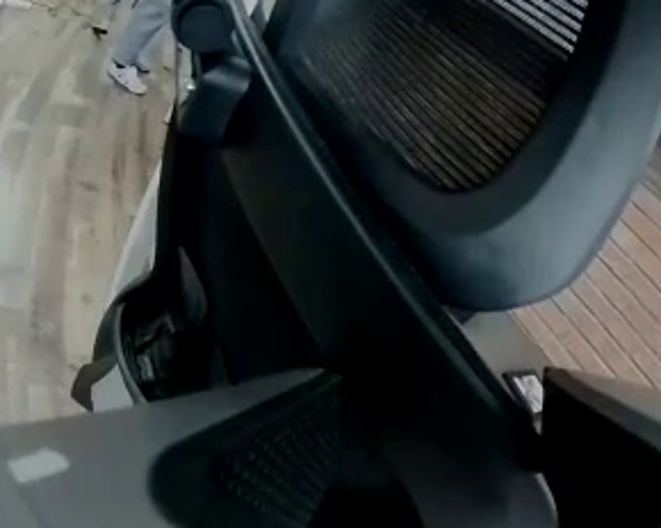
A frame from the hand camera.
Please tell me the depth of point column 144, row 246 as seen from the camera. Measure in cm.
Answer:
Approximately 82.2 cm
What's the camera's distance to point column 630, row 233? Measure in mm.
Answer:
Approximately 648 mm
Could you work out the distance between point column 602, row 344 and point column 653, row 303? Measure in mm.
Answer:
Approximately 170 mm
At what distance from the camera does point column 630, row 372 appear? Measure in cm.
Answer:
Approximately 64.2 cm
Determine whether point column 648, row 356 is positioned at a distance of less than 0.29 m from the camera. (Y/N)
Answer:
N
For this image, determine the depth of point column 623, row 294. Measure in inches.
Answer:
Approximately 26.1 in
